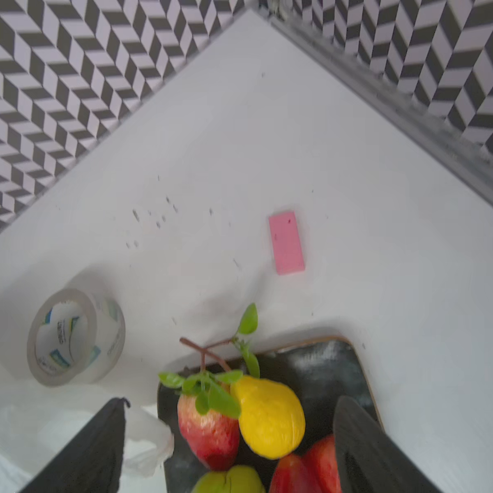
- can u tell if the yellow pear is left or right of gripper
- Right, that's it.
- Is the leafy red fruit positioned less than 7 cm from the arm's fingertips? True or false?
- false
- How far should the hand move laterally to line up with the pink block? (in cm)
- Maybe 8.8 cm to the right.
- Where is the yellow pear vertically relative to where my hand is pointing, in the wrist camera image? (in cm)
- Around 11.4 cm down, I think.
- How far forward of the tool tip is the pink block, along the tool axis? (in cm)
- Around 20.1 cm forward.
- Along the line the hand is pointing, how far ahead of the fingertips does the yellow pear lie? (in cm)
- Close to 7.0 cm.
